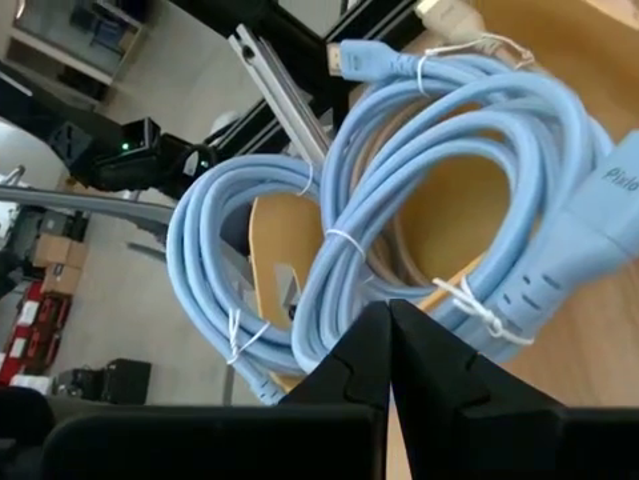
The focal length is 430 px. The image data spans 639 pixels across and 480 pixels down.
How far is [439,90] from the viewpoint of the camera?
198 millimetres

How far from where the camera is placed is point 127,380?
2.482m

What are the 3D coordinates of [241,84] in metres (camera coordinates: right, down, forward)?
(-0.522, -1.049, 2.941)

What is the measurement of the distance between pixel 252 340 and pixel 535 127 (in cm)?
13.6

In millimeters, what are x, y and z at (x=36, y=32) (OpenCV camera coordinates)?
(-3094, -2270, 4855)

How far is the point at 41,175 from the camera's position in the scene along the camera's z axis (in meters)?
4.792

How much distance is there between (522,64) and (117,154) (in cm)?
43.0

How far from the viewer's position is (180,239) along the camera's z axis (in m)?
0.205

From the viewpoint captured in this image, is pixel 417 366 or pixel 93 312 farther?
pixel 93 312

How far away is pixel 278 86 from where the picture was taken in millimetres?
331

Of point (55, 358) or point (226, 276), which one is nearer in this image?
point (226, 276)

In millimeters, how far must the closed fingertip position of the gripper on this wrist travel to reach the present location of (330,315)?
73

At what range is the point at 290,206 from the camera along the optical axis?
270mm

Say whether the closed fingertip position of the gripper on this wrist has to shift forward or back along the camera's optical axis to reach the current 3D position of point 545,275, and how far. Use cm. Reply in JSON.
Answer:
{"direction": "back", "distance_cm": 1.8}

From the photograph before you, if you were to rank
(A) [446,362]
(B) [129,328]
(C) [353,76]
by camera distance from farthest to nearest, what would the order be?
(B) [129,328], (C) [353,76], (A) [446,362]

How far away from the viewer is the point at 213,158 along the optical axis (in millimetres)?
527

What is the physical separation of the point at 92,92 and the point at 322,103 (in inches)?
233.54

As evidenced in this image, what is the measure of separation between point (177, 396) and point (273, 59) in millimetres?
2206

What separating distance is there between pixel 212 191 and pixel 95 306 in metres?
4.355

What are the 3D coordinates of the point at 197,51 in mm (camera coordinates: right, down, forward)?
(-1111, -1728, 3999)

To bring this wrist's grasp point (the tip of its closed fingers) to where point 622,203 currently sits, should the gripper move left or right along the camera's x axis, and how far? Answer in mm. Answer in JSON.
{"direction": "right", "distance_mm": 40}

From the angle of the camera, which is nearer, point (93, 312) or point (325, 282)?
point (325, 282)

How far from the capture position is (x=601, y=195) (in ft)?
0.268

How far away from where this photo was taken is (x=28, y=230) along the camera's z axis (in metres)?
4.640

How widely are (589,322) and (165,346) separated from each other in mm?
2643

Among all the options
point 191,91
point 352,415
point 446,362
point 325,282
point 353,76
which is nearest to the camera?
point 352,415

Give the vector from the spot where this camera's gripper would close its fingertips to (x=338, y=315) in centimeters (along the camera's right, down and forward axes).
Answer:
(-0.9, 1.2, 7.2)
